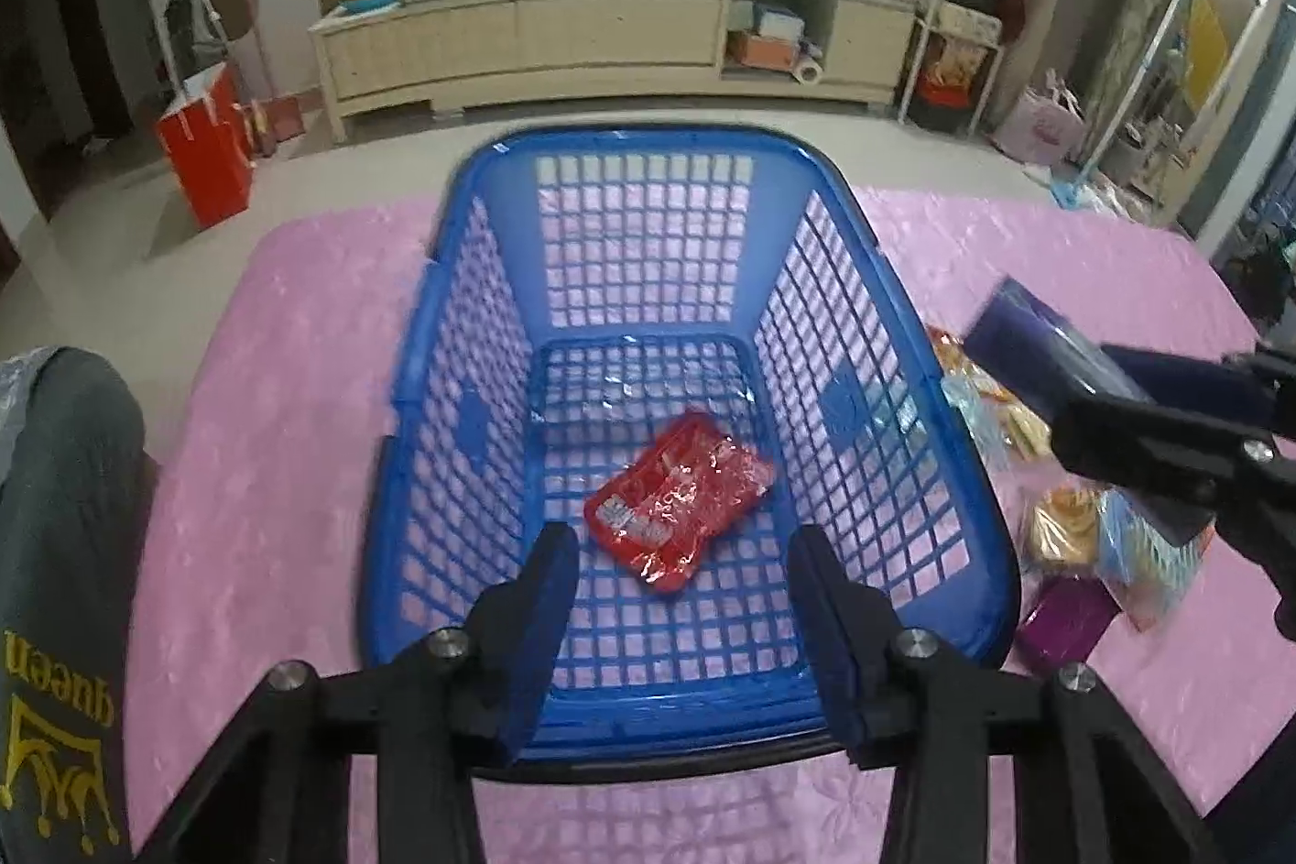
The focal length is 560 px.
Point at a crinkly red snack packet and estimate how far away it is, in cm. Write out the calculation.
Position in the image: (675, 497)
Endpoints: (635, 461), (719, 536)
Apparent span = sqrt((719 - 635)**2 + (536 - 461)**2) = 113 px
Real span ~ 5.6 cm
Distance from the camera = focal length * real span / apparent span = 560 * 5.6 / 113 = 27.8 cm
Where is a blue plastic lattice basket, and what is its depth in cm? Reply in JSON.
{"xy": [633, 232], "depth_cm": 29.9}
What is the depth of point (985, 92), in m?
1.472
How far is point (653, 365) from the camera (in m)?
0.335
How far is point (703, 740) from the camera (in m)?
0.106
